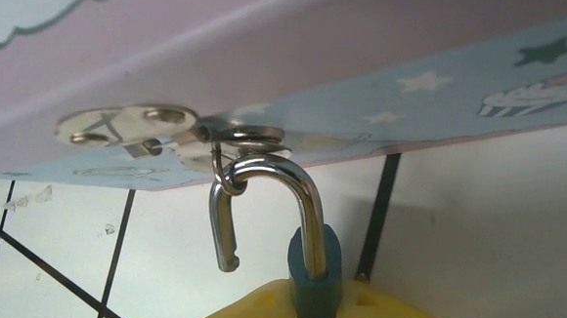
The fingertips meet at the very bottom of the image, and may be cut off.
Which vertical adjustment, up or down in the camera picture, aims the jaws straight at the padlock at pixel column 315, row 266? up
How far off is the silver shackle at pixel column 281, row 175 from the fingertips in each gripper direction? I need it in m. left 0.007, then up 0.039, then back 0.006
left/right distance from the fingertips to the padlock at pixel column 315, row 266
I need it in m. left 0.001
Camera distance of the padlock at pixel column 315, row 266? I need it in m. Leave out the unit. 0.075
